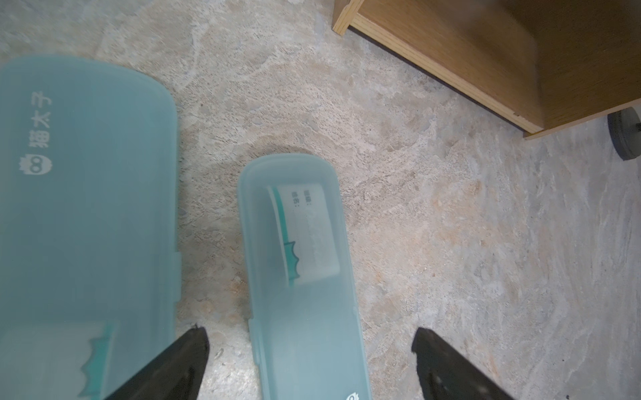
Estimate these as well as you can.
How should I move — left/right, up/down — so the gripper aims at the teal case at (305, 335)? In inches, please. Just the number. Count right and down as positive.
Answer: (-0.2, +1.8)
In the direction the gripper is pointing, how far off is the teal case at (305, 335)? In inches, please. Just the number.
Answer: 1.3
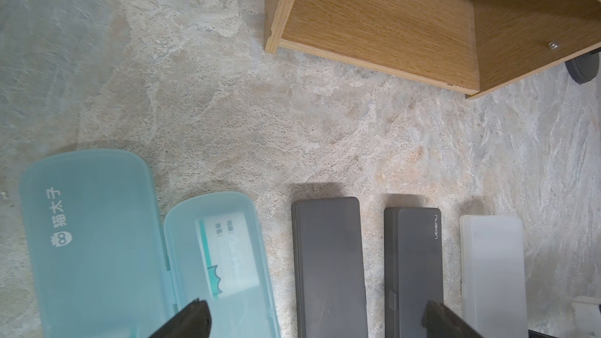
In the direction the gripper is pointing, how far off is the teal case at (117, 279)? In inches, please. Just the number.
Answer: 2.2
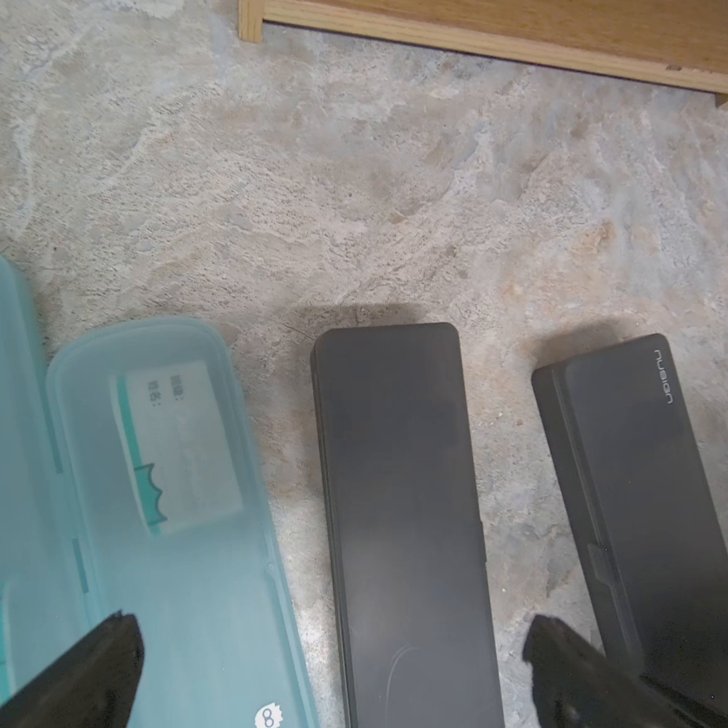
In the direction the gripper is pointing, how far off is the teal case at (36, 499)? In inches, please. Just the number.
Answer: 2.6
